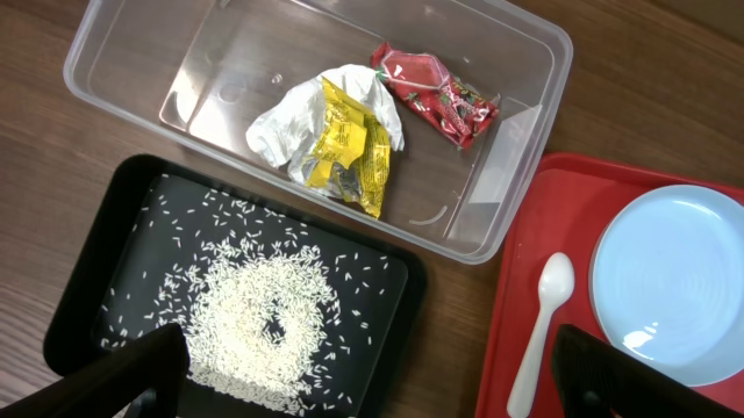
> What would the red wrapper at [414, 74] measure tip to tip? [centimetres]
At full length, the red wrapper at [414, 74] measures close to 12.1 cm.
> How about the red wrapper at [414, 74], does it exceed 8 cm across? (Y/N)
N.
